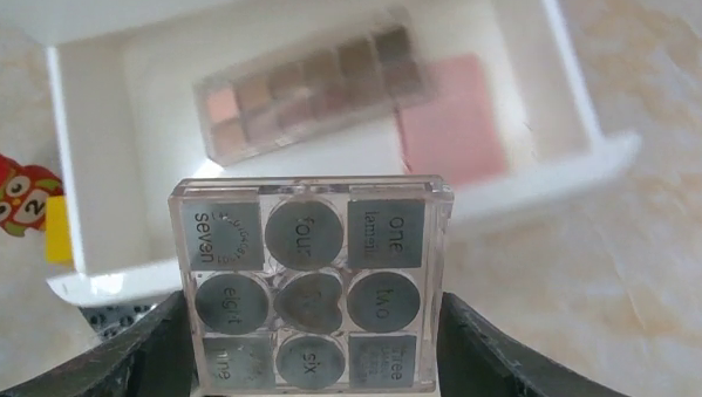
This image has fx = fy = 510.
How far off is pixel x=336, y=357 from pixel x=554, y=171, in inches? Answer in a sentence.
That's roughly 5.1 inches.
Who is nearer to the camera, pixel x=336, y=357 or pixel x=542, y=374? Answer in a sentence.
The closer one is pixel x=542, y=374.
Need depth of pixel x=554, y=171 from the camera. Report lengths in inches. Tell me briefly.
8.4 inches, roughly.
i need the depth for pixel x=140, y=374
Report lengths in inches. Tell me briefly.
Looks like 3.5 inches.
Could you work out the distance between pixel x=261, y=330 and pixel x=682, y=216, in inches? Answer in a sentence.
It comes to 12.8 inches.
